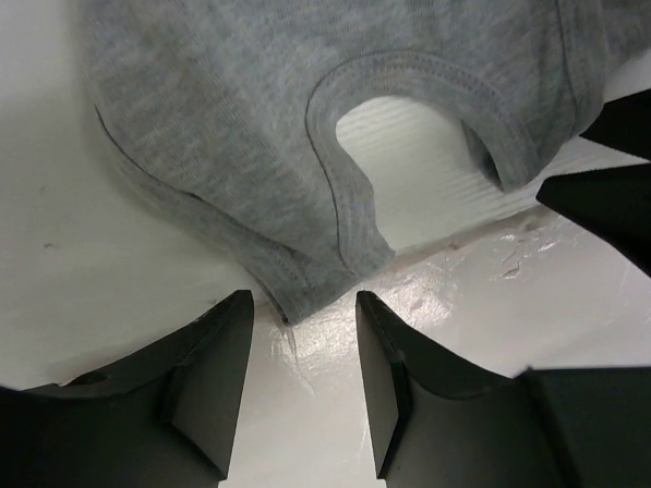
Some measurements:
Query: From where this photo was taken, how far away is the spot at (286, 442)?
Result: The spot at (286, 442) has a depth from the camera of 21.9 cm.
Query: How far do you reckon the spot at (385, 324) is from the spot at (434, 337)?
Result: The actual distance between the spot at (385, 324) and the spot at (434, 337) is close to 12.0 cm.
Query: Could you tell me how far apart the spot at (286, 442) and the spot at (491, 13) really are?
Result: The segment joining the spot at (286, 442) and the spot at (491, 13) has a length of 21.0 cm.
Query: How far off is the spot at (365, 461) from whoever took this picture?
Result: Seen from the camera, the spot at (365, 461) lies at a depth of 25.3 cm.
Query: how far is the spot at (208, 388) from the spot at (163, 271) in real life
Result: A string stretched from the spot at (163, 271) to the spot at (208, 388) would measure 6.6 cm.
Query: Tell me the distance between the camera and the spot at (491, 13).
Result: In camera coordinates, the spot at (491, 13) has a depth of 14.4 cm.
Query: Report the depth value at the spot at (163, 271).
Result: Seen from the camera, the spot at (163, 271) lies at a depth of 15.0 cm.
